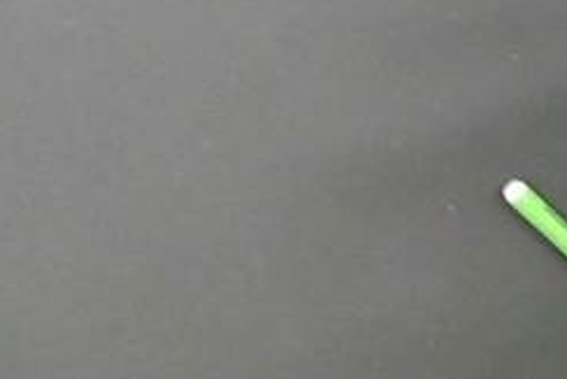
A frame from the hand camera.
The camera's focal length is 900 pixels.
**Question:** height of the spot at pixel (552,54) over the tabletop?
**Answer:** Its height is 0.0 centimeters.

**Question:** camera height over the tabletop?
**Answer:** It's 53.8 centimeters up.

